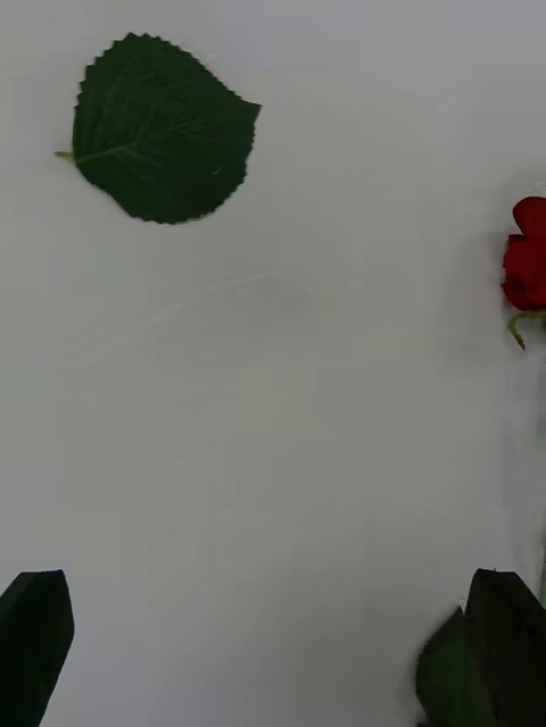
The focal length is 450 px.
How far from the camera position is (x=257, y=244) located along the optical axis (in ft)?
0.854

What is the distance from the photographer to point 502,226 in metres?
0.285

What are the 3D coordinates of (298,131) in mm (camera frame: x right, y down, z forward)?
(17, -141, 268)

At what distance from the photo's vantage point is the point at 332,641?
0.255m

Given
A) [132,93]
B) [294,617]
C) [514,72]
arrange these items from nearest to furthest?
[132,93], [294,617], [514,72]

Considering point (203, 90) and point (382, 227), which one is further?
point (382, 227)

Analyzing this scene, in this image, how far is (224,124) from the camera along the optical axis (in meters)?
0.250

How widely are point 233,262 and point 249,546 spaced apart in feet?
0.532

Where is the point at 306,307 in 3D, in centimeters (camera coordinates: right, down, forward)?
(2.1, -3.3, 26.3)

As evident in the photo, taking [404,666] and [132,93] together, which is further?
[404,666]

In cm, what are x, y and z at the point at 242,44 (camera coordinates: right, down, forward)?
(-1.7, -19.3, 26.6)

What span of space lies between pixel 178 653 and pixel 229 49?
0.350m

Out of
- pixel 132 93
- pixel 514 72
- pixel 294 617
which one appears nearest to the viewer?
pixel 132 93

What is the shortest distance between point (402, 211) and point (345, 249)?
0.045 m

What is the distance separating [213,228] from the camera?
25.7cm

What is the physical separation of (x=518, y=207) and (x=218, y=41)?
0.662ft

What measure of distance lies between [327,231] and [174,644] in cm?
25.0

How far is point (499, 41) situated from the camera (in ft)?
0.959

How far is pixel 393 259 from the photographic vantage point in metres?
0.273

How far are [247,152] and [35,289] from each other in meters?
0.143

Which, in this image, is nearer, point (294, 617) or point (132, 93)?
point (132, 93)

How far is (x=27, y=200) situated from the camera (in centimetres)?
24.2

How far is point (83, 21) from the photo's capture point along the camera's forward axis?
0.827ft
